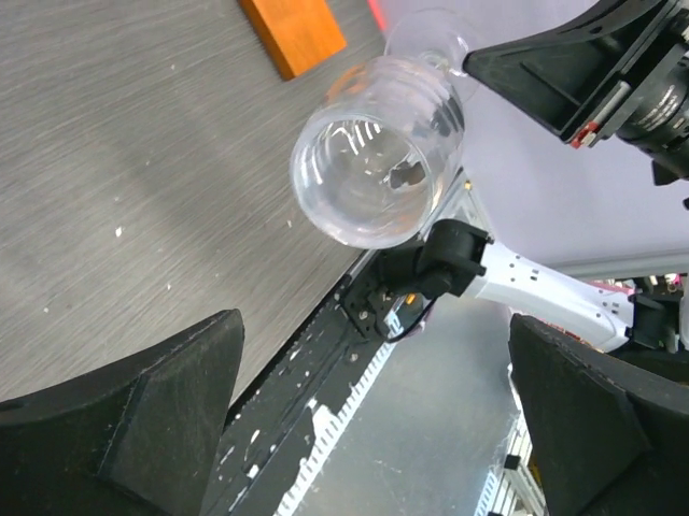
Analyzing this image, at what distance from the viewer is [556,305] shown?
0.52 m

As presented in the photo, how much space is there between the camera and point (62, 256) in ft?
1.23

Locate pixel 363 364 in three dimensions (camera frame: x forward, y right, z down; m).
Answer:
(0.593, 0.025, 0.137)

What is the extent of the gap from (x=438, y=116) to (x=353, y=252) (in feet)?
1.34

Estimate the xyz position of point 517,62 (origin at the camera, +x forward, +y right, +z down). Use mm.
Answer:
(290, 111, -126)

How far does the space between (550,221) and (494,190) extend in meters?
0.12

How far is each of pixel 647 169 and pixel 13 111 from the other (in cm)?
77.5

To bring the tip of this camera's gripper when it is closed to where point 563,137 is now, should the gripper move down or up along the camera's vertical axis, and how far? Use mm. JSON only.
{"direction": "up", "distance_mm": 101}

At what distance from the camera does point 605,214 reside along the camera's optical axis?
75.4 cm

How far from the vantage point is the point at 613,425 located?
0.08m

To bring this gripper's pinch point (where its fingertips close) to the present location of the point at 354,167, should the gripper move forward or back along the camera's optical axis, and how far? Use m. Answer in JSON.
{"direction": "forward", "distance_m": 0.057}

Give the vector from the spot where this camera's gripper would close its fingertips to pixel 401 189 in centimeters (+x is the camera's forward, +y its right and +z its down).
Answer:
(5.4, 1.6, -4.9)

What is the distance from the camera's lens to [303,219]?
0.56 metres

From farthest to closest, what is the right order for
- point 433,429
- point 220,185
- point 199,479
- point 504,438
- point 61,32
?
point 504,438 → point 433,429 → point 220,185 → point 61,32 → point 199,479

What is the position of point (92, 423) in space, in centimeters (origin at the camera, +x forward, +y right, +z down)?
(7.4, -3.8, 2.5)

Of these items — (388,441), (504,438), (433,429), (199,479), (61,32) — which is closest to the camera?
(199,479)

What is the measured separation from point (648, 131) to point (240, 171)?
37.4 cm

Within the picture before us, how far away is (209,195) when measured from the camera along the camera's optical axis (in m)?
0.47

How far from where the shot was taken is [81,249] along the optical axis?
38.5 cm

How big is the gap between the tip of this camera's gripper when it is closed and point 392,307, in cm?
50.0

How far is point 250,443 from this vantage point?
1.538 feet

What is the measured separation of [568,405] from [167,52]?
481 mm

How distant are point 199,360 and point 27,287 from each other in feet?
1.02

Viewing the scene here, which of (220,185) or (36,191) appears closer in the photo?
(36,191)

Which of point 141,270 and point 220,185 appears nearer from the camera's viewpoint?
point 141,270

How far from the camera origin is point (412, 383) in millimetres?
662

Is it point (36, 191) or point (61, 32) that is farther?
point (61, 32)
